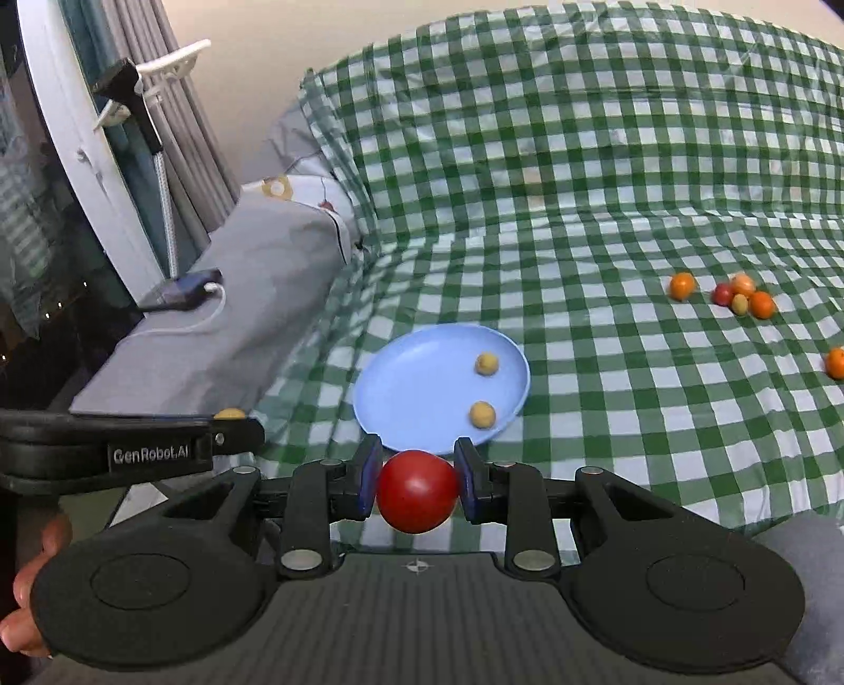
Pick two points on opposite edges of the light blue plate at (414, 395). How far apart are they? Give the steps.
Real size ≈ 19.4 cm
Opposite edges: (356, 417), (526, 361)
Apparent size = √((526 − 356)² + (417 − 361)²) = 179 px
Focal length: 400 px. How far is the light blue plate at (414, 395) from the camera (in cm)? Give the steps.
Depth = focal length × real size / apparent size = 400 × 19.4 / 179 = 43.4 cm
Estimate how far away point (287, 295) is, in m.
0.554
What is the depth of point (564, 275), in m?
0.551
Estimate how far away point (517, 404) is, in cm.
38.1
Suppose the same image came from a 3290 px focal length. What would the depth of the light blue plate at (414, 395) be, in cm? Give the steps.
Depth = focal length × real size / apparent size = 3290 × 19.4 / 179 = 356.6 cm
